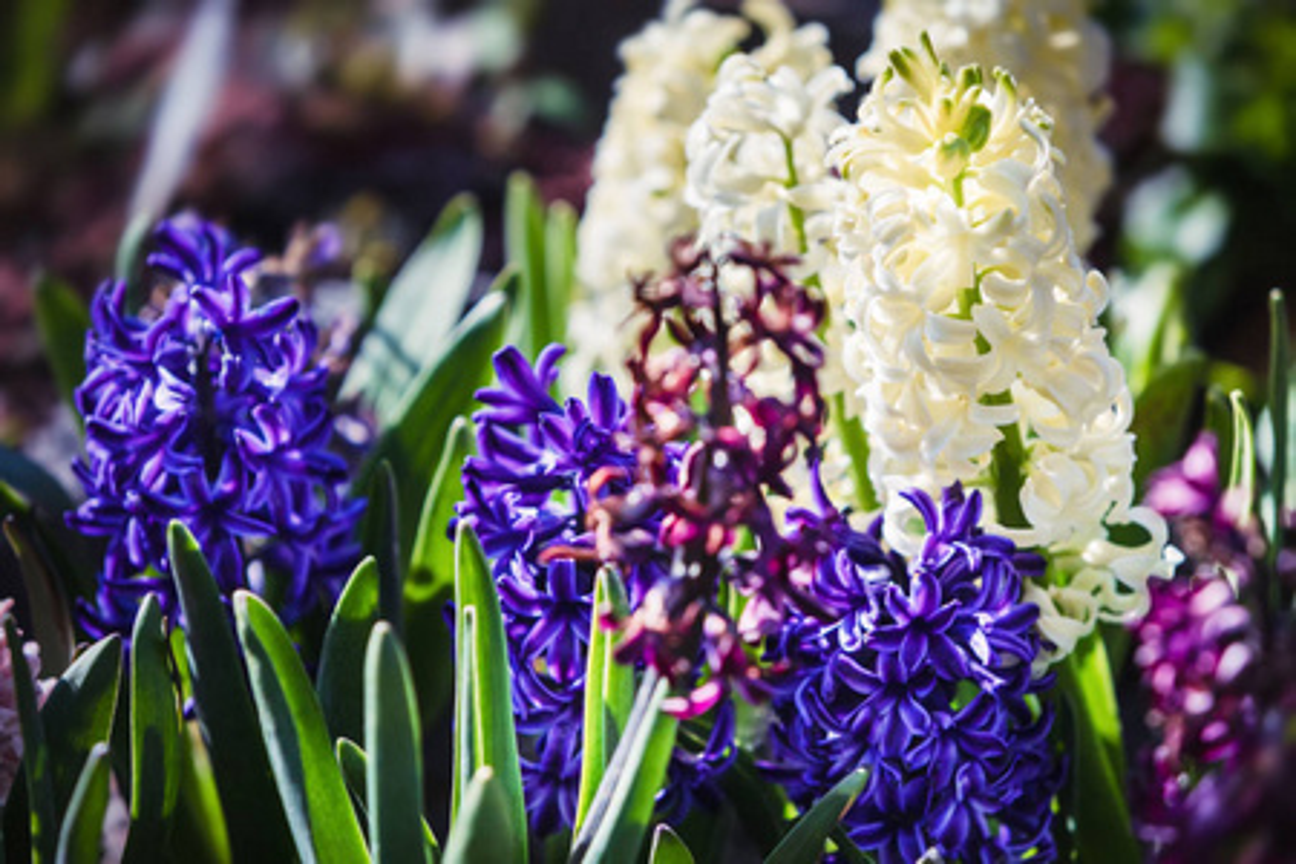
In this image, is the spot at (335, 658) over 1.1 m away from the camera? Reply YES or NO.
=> NO
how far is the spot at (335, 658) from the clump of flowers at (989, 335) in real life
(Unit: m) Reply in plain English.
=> Going straight from the clump of flowers at (989, 335) to the spot at (335, 658) covers 0.189 m.
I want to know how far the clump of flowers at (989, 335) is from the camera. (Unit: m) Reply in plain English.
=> From the look of it, the clump of flowers at (989, 335) is 0.525 m from the camera.
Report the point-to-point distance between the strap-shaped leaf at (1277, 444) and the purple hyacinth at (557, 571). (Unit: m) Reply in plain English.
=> The 3D distance between the strap-shaped leaf at (1277, 444) and the purple hyacinth at (557, 571) comes to 0.219 m.
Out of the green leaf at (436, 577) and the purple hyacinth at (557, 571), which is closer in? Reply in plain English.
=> Of the green leaf at (436, 577) and the purple hyacinth at (557, 571), the one in front from the camera's view is the purple hyacinth.
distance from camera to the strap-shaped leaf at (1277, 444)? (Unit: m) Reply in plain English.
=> The strap-shaped leaf at (1277, 444) appears at a camera distance of 0.630 m.
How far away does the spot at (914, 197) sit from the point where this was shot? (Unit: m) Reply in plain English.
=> In camera coordinates, the spot at (914, 197) has a depth of 0.536 m.
